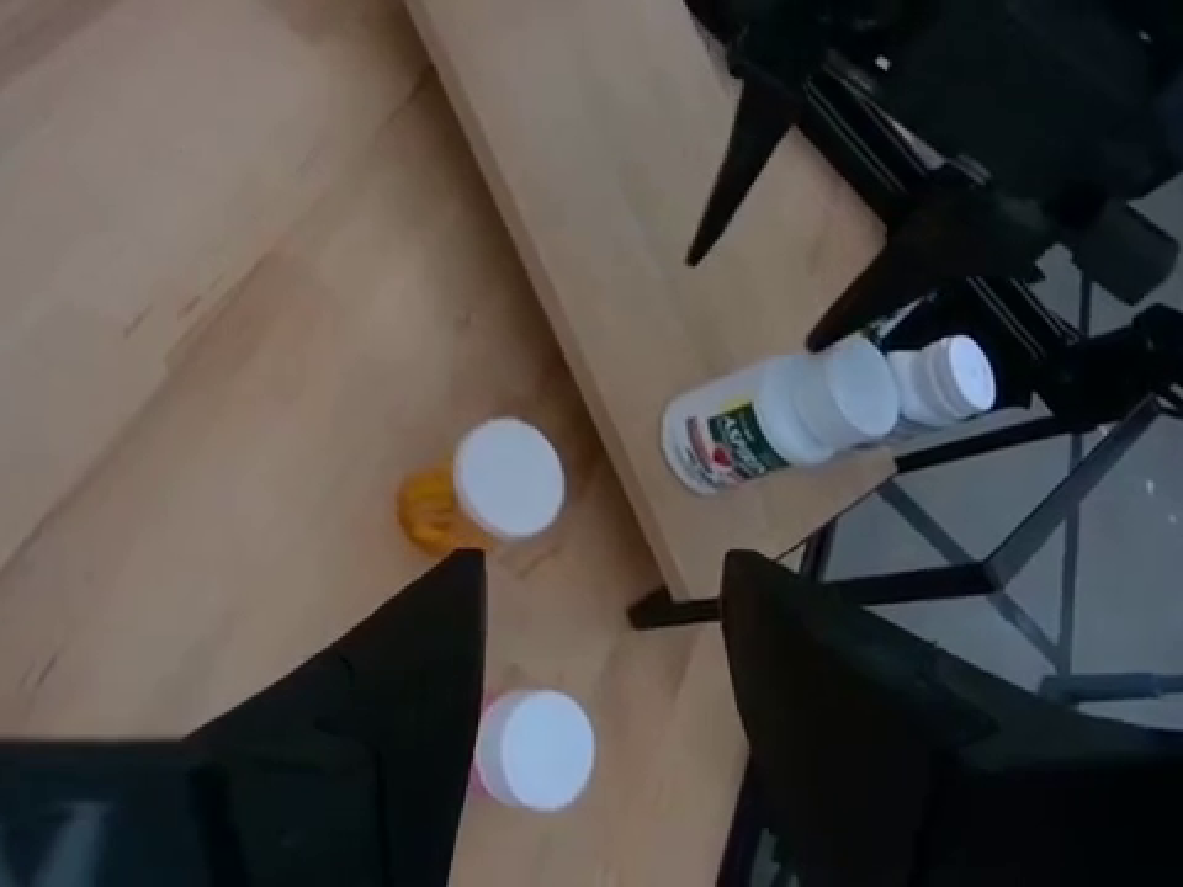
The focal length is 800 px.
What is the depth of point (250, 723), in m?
0.06
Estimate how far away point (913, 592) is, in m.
0.27
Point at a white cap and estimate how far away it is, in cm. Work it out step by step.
Location: (508, 459)
Edge pixels: (508, 420), (508, 538)
Apparent span = 538 - 420 = 118 px
Actual span ≈ 4.5 cm
Distance = focal length × actual span / apparent span = 800 × 4.5 / 118 = 30.5 cm
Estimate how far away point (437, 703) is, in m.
0.07
